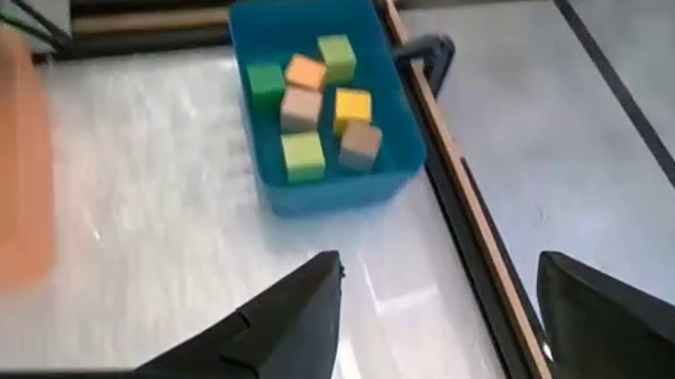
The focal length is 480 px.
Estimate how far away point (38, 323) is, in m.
0.324
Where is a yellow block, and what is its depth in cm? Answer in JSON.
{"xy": [354, 100], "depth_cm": 41.0}
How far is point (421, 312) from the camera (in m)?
0.376
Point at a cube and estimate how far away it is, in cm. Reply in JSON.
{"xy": [306, 166], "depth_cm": 37.5}
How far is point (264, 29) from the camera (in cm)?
42.0
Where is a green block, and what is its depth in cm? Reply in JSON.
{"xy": [264, 73], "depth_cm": 41.1}
